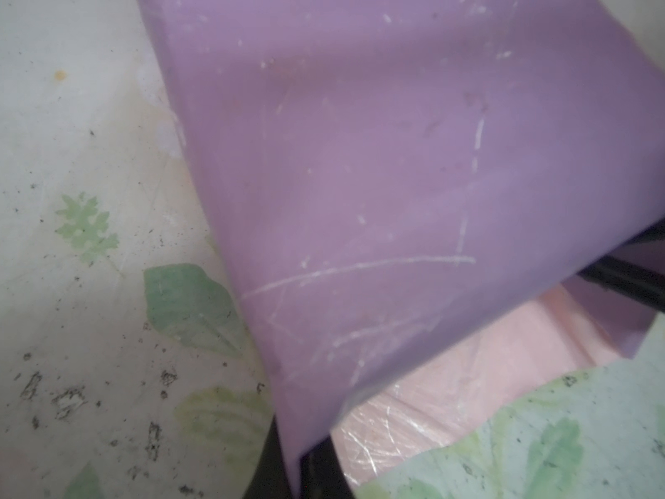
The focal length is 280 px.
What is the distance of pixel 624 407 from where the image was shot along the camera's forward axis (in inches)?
6.07

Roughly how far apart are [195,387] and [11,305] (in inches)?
3.35

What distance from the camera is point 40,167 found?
11.8cm

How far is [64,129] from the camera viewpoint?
0.409ft

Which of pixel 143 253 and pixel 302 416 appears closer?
pixel 302 416

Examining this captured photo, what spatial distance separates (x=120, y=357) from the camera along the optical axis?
0.11 metres

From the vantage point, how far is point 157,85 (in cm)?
14.1

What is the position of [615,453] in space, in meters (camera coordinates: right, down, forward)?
(0.127, 0.086, 0.148)

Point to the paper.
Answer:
(385, 173)

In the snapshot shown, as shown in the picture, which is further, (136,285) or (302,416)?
(136,285)

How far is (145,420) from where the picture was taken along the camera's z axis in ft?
0.35

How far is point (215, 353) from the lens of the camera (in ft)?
0.39

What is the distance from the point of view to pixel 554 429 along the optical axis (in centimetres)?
14.4

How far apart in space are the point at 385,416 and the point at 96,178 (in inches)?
6.67

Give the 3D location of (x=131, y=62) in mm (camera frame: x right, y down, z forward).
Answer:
(-113, -98, 141)

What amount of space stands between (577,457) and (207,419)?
0.16 meters

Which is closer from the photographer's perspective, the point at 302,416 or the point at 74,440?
the point at 302,416

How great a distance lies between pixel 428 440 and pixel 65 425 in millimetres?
148
